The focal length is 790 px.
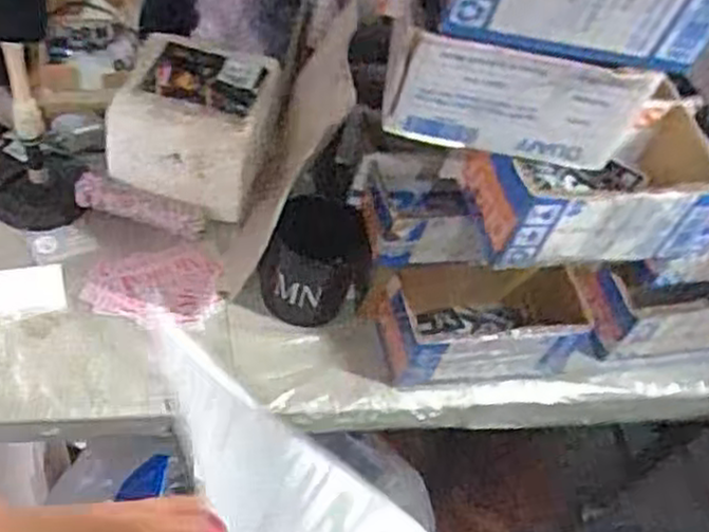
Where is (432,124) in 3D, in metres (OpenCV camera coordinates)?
(0.049, -0.095, 0.572)

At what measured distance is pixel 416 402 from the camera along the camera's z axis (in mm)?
741

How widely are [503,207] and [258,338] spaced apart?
0.249 meters

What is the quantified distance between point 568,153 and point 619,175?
7.1 centimetres

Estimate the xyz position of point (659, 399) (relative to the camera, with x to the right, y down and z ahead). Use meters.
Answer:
(0.275, 0.126, 0.804)

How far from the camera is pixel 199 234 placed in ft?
2.636

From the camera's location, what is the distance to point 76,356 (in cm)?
68.7

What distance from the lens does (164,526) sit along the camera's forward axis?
1.265 feet

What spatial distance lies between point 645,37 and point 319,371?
37.2 cm

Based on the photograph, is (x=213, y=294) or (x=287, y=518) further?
(x=213, y=294)

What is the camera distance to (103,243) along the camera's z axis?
0.782m

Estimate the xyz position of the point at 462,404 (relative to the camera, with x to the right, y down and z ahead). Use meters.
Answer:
(0.095, 0.128, 0.754)

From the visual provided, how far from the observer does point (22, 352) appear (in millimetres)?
678

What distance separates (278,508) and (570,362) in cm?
53.5

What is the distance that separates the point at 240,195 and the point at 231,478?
1.710 ft

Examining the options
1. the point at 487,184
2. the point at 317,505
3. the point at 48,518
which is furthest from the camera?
the point at 487,184

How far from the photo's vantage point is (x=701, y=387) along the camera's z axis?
2.646 ft

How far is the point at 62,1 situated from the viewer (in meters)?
0.894

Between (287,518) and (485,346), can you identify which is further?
(485,346)

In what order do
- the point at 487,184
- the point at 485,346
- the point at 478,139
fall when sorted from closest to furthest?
the point at 478,139 → the point at 487,184 → the point at 485,346

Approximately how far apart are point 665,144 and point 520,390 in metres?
0.238

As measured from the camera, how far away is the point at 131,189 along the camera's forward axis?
31.51 inches

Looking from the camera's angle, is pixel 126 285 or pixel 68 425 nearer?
pixel 68 425
